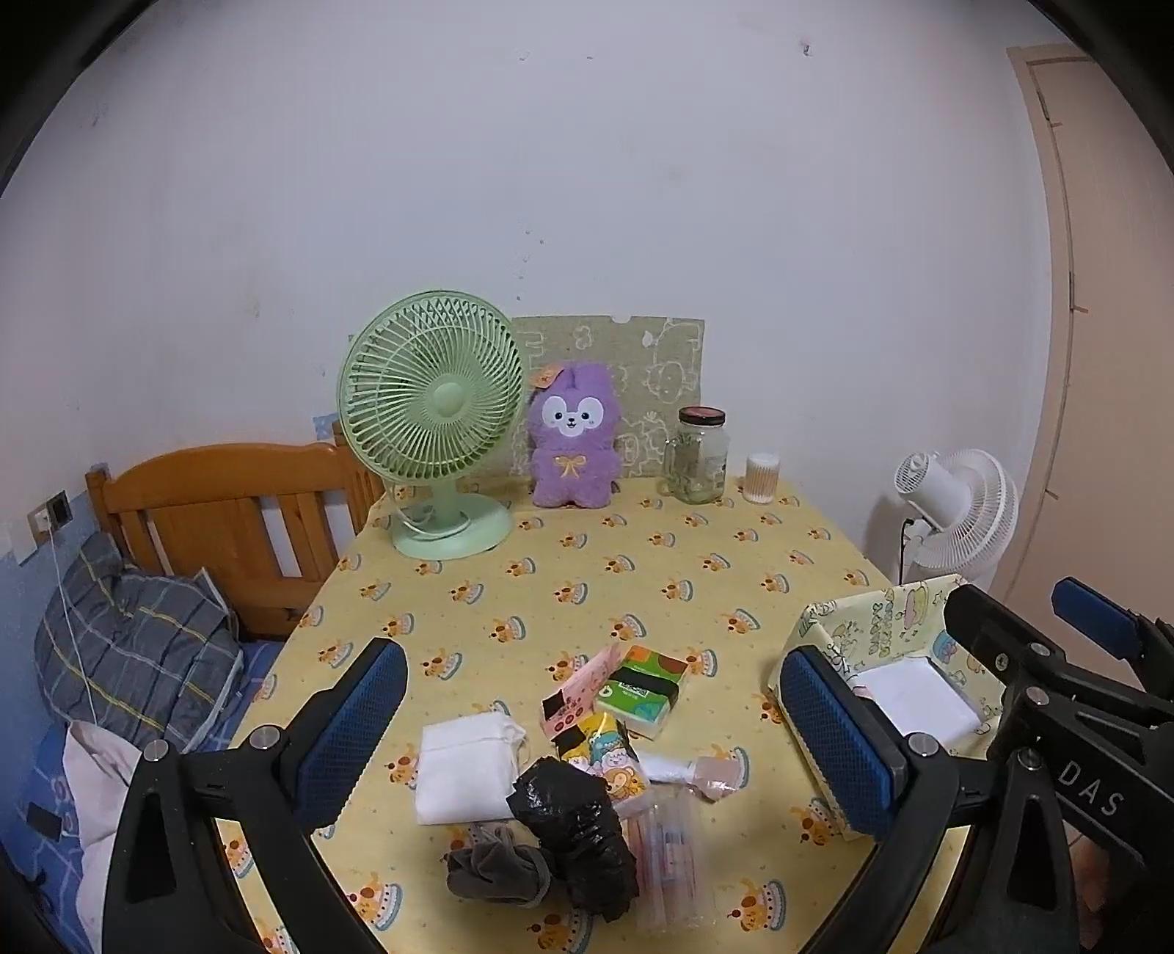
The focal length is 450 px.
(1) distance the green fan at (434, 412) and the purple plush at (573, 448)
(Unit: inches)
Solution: About 10.2 in
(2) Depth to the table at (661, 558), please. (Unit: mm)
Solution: About 552 mm
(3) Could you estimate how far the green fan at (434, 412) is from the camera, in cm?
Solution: About 43.0 cm
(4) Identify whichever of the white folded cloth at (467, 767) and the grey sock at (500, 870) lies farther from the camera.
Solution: The white folded cloth
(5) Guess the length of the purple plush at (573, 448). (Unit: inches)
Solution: About 8.7 in
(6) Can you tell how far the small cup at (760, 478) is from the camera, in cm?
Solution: About 68.3 cm
